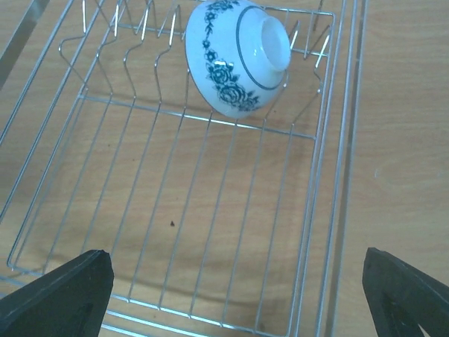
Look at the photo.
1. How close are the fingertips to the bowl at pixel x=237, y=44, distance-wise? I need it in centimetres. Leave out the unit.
20.3
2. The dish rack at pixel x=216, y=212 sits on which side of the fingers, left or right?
left
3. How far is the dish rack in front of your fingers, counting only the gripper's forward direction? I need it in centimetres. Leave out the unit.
19.1
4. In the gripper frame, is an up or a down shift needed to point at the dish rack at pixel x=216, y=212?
down
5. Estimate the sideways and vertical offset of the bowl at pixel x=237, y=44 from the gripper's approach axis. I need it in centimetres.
0.2 to the left; 5.5 up
